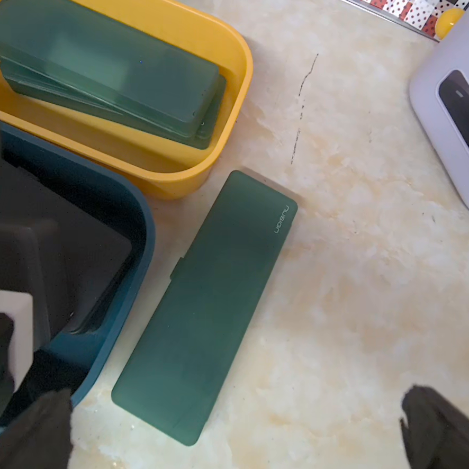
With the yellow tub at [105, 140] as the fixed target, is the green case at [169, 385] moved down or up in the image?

up

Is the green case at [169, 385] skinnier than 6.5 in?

yes

